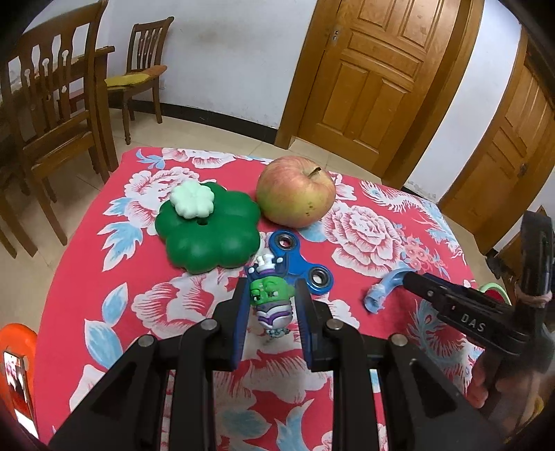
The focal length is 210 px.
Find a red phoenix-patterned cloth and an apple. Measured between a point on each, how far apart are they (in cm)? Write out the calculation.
Red phoenix-patterned cloth: pixel (116, 288), depth ≈ 13.3 cm
Apple: pixel (295, 191), depth ≈ 17.3 cm
Offset in the image plane ≈ 16.5 cm
Depth offset = 17.3 - 13.3 = 4.0 cm
Straight-line distance = √(offset in the image plane² + depth offset²) = √(16.5² + 4.0²) = 17.0 cm
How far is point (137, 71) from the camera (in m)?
1.02
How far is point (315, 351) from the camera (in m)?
0.07
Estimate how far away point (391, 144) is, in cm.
135.5
